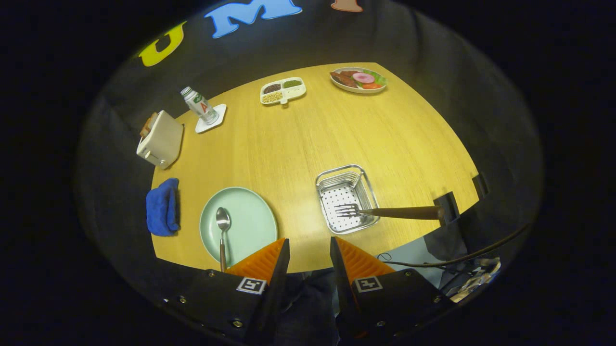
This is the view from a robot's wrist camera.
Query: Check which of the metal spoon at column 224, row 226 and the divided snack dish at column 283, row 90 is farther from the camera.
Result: The divided snack dish.
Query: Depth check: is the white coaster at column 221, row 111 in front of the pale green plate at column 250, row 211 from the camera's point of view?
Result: No.
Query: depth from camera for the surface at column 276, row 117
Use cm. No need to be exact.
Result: 43 cm.
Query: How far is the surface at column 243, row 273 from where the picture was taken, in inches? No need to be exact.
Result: 3 in.
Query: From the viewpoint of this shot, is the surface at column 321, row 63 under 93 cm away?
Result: Yes.
